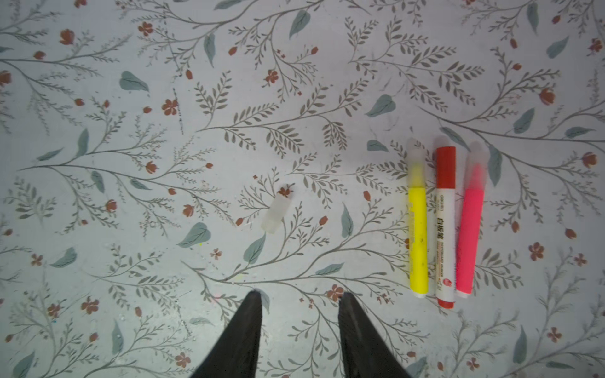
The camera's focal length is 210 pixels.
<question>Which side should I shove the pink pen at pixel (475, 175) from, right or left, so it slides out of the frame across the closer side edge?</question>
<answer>left</answer>
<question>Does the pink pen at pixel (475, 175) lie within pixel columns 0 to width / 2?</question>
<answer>no</answer>
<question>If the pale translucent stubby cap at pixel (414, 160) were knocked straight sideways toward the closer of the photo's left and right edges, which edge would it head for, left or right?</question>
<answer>right</answer>
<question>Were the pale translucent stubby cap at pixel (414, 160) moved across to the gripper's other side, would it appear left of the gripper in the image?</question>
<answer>yes</answer>
